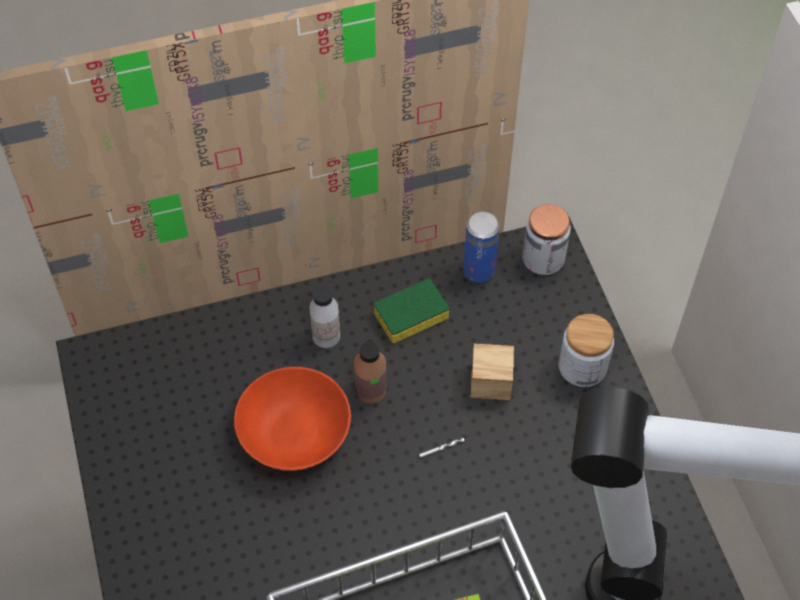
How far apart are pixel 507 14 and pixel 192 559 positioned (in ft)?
3.423

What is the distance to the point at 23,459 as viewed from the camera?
2.724 metres

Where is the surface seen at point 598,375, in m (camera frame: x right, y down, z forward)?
(0.310, 0.118, 2.086)

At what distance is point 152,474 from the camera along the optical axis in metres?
2.029

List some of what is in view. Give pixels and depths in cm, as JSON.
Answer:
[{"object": "bottle", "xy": [370, 373], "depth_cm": 202.3}, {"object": "sponge", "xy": [411, 310], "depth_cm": 215.5}]

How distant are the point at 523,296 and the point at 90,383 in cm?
71.5

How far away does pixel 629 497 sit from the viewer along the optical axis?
1619 millimetres

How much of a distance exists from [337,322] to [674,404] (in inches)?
38.45

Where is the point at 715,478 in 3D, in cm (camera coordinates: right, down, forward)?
(63.9, 36.2, 270.2)

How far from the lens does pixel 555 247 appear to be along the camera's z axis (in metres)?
2.161

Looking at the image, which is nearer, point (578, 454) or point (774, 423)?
point (578, 454)

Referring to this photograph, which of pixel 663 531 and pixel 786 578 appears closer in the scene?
pixel 663 531

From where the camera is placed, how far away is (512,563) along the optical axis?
1939mm

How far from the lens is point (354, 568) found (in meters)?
1.847

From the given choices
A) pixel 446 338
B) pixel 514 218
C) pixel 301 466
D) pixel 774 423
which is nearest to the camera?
pixel 301 466

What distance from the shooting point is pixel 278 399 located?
2.085 metres

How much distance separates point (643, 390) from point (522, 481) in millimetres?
254

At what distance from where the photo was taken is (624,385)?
2115 mm
